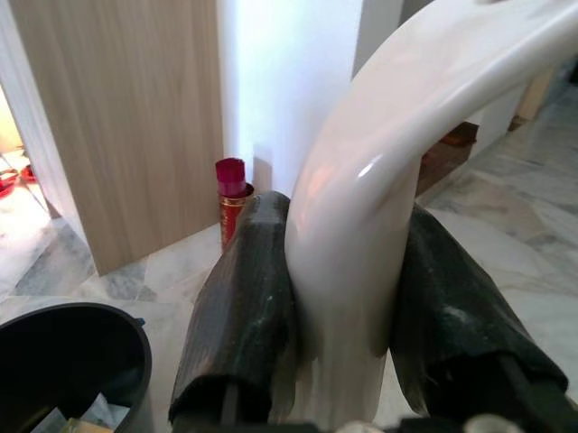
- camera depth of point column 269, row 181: 1050 mm
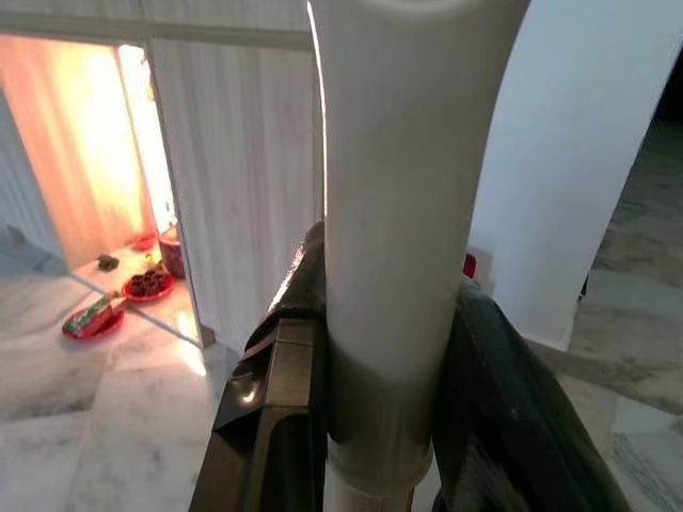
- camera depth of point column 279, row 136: 734 mm
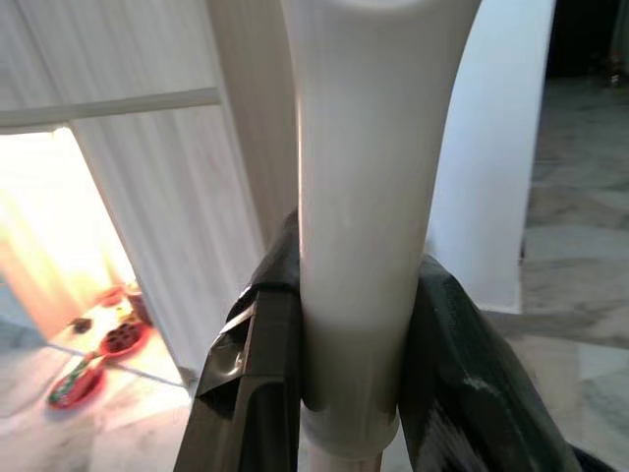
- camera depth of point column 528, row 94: 854 mm
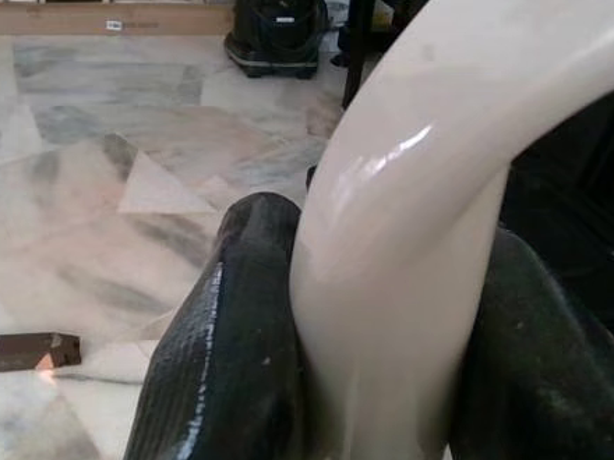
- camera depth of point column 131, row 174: 1271 mm
